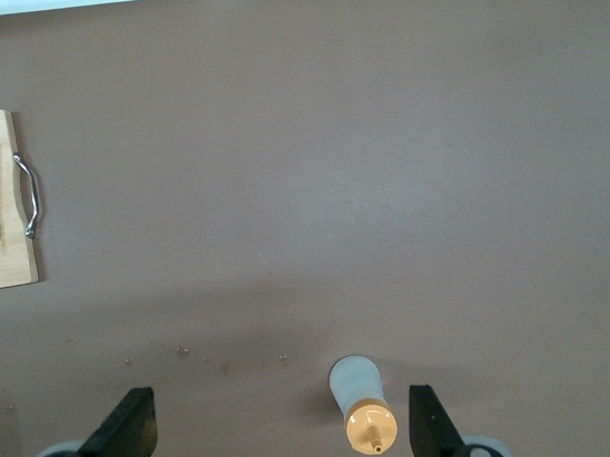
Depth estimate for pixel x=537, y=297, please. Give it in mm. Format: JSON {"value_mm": 601}
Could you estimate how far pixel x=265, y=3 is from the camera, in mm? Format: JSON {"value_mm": 606}
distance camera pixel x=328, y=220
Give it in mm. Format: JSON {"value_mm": 602}
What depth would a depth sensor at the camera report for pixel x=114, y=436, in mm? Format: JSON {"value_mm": 117}
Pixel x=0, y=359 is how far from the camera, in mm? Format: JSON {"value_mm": 600}
